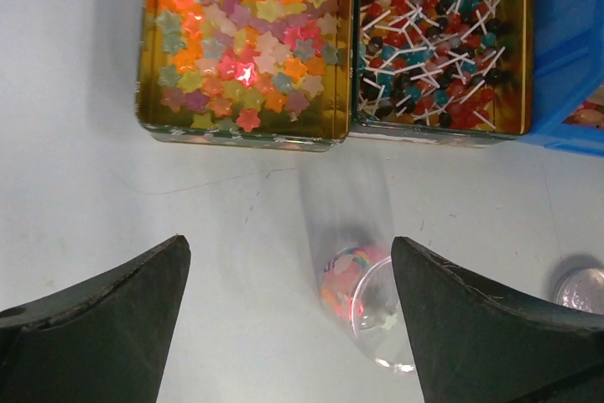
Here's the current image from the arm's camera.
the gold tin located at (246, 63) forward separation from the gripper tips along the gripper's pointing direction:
226 mm
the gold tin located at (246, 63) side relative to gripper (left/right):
left
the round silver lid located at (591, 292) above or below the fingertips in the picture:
below
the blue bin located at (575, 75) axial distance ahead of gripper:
185 mm
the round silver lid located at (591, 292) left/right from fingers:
right 330 mm
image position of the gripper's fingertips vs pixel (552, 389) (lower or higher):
higher
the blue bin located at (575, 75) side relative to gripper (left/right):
right
